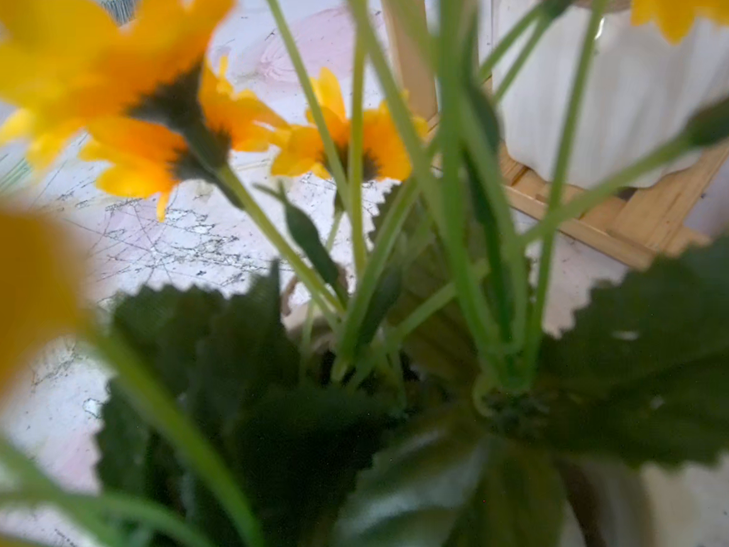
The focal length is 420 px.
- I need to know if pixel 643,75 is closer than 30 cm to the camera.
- yes
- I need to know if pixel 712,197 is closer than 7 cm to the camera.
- no
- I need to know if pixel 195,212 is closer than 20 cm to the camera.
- no
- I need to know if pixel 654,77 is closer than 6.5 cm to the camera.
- no
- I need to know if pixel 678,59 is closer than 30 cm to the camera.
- yes
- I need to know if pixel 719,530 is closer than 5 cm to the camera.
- no
